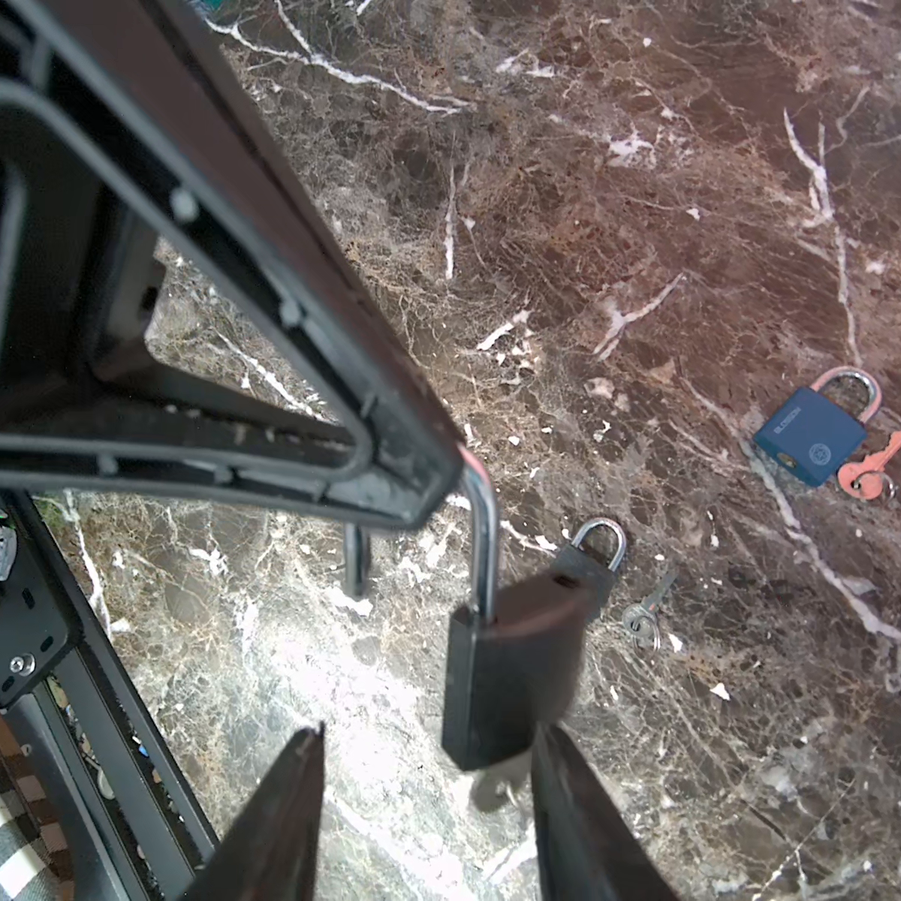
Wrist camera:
When the dark grey padlock at pixel (516, 636) is pulled away from the blue padlock at pixel (812, 436), which side of the dark grey padlock at pixel (516, 636) goes first, left or right?
Answer:
Left
Sweeping a sheet leftward across the whole view, which ends up covered first: the small key at pixel (862, 477) or the dark grey padlock at pixel (516, 636)?
Answer:
The small key
If the gripper ignored the item closer to the image's top edge, which of the small key at pixel (862, 477) or the dark grey padlock at pixel (516, 636) would it pick?
Answer:
The dark grey padlock
Is the blue padlock at pixel (812, 436) lost if only the right half of the frame is kept?
Answer:
No
If the dark grey padlock at pixel (516, 636) were moved to exactly where the small key at pixel (862, 477) is, would it look bigger in the photo?
Answer:
No
As seen from the camera, a string stretched from the gripper to the small key at pixel (862, 477) would run in which direction, right or left?
Answer:
Right
